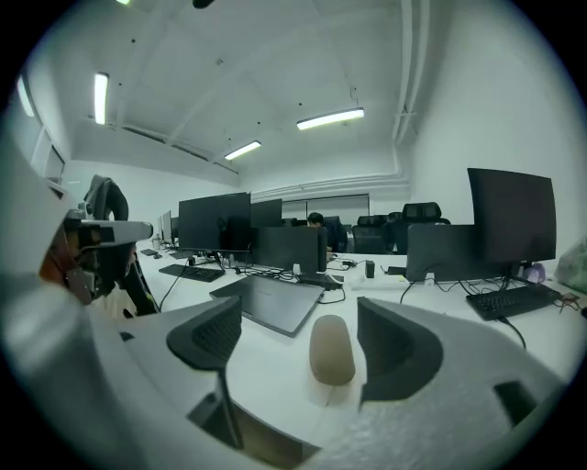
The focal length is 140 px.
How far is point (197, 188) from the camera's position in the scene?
12.260 ft

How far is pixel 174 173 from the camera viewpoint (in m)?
3.056

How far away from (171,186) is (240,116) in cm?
266.6

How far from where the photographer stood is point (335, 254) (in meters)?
1.162

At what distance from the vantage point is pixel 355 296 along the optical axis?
45.6 centimetres

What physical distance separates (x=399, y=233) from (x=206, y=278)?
154.2 centimetres

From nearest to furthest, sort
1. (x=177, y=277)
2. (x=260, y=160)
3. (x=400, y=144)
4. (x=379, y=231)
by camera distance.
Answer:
(x=177, y=277) < (x=379, y=231) < (x=400, y=144) < (x=260, y=160)

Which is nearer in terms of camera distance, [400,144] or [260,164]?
[400,144]

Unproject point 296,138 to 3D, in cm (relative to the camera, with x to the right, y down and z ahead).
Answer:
(6.1, -251.1, 328.6)

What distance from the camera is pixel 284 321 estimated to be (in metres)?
0.315

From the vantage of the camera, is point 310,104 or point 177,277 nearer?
point 177,277

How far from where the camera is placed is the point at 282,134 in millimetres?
3164

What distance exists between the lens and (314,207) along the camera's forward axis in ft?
13.519

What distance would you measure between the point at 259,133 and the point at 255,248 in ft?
11.566

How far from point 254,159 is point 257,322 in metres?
5.180

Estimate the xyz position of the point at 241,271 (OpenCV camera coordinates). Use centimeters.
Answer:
(-30.6, 22.8, 75.8)

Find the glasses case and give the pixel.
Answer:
[330,348]

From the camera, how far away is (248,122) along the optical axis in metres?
2.665
